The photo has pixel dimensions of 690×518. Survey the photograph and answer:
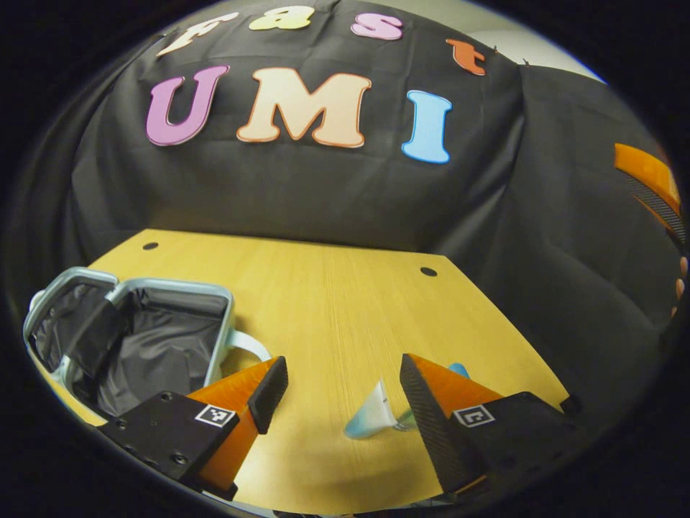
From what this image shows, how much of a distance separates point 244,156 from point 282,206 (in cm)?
20.0

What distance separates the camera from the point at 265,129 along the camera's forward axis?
49.3 centimetres

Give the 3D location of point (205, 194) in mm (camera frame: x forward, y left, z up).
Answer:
(571, 416, 220)

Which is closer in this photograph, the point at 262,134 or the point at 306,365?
the point at 306,365

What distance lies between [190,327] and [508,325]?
0.644 m

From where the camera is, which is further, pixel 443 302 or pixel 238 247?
pixel 238 247

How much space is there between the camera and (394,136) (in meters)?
0.546

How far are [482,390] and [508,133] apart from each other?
917 millimetres

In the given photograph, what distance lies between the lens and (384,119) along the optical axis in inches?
20.38

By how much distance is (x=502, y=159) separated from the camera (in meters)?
0.596

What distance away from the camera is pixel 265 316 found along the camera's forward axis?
371mm

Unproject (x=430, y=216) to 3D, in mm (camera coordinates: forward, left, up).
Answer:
(683, -272, 155)

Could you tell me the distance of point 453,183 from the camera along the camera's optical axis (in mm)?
634

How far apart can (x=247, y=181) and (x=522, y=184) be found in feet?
2.948

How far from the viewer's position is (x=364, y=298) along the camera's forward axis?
468 millimetres

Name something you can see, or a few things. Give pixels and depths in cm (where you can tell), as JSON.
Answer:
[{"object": "skin care tube", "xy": [374, 419]}, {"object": "suitcase", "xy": [130, 338]}, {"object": "wooden table", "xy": [331, 302], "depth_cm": 44.0}]

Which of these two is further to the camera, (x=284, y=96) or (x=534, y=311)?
(x=534, y=311)

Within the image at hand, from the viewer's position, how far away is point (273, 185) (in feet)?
1.929
